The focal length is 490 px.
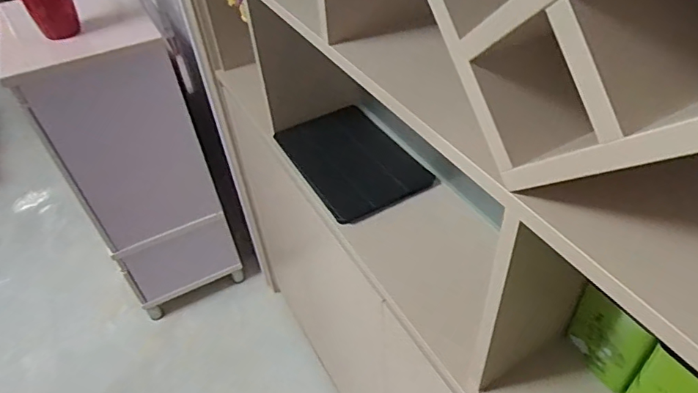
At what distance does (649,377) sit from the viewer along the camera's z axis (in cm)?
51.2

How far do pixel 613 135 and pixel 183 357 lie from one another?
5.827 ft

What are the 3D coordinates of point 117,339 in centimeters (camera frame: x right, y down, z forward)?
(-83.4, 51.6, 182.7)

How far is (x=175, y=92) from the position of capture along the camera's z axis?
1379 millimetres

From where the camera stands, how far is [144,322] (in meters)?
1.85

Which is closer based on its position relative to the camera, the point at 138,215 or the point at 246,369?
the point at 138,215

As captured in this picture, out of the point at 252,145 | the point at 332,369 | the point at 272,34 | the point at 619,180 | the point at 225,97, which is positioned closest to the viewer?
the point at 619,180

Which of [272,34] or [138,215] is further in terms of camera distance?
[138,215]

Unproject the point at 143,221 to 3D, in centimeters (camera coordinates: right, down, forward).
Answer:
(-64.4, 8.0, 158.7)

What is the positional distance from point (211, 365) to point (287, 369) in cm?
27.3

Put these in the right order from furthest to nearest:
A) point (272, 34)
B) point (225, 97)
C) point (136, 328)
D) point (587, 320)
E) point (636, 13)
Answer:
point (136, 328)
point (225, 97)
point (272, 34)
point (587, 320)
point (636, 13)

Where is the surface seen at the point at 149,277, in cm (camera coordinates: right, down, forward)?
(-67.5, 27.6, 171.5)

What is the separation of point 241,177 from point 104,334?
830 millimetres

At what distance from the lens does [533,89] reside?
1.257ft

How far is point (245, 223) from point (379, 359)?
650 millimetres

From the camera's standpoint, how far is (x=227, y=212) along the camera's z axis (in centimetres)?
166.5

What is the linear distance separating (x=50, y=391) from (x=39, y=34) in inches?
48.69

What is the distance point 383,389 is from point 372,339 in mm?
171

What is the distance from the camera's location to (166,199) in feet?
5.21

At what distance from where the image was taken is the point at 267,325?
1.84 m

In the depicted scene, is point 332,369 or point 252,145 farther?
point 332,369

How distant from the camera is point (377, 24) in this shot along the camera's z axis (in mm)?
615

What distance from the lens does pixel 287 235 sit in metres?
1.76
